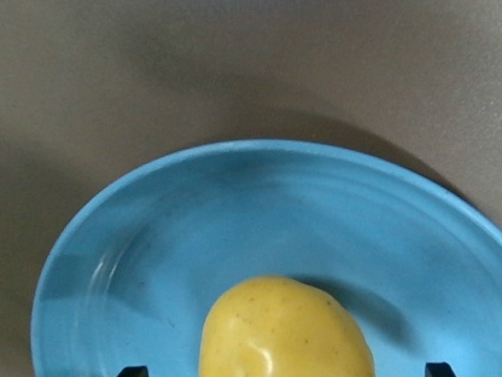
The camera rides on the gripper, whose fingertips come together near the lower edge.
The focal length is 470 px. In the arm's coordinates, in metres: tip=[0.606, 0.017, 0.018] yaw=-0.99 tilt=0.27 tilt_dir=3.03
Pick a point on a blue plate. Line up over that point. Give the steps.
Blue plate: pixel (435, 284)
Going straight down, the gripper lands at: (288, 375)
Offset right in the picture ≈ 0.048 m
Offset up in the picture ≈ 0.032 m
Picture right, in the arm's axes = (cos(yaw), sin(yaw)) = (cos(-0.99), sin(-0.99)) = (0.549, -0.836)
Picture up, in the arm's axes = (-sin(yaw), cos(yaw)) = (0.836, 0.549)
Move = offset right * picture right + offset up * picture up = 0.048 * (0.549, -0.836) + 0.032 * (0.836, 0.549) = (0.053, -0.023) m
New position = tip + move = (0.606, 0.017) + (0.053, -0.023) = (0.659, -0.006) m
Distance to move = sqrt(0.053^2 + (-0.023)^2) = 0.058 m
Lined up before the move (within 0.02 m)? 0.058 >= 0.02, so no
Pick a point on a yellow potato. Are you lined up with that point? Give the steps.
Yellow potato: pixel (285, 365)
Going straight down, the gripper lands at: (288, 375)
Offset right in the picture ≈ 0.005 m
Offset up in the picture ≈ 0.023 m
Picture right, in the arm's axes = (cos(yaw), sin(yaw)) = (cos(-0.99), sin(-0.99)) = (0.549, -0.836)
Picture up, in the arm's axes = (-sin(yaw), cos(yaw)) = (0.836, 0.549)
Move = offset right * picture right + offset up * picture up = 0.005 * (0.549, -0.836) + 0.023 * (0.836, 0.549) = (0.022, 0.008) m
New position = tip + move = (0.606, 0.017) + (0.022, 0.008) = (0.628, 0.025) m
Distance to move = sqrt(0.022^2 + 0.008^2) = 0.023 m
Lined up (within 0.02 m)? 0.023 >= 0.02, so no
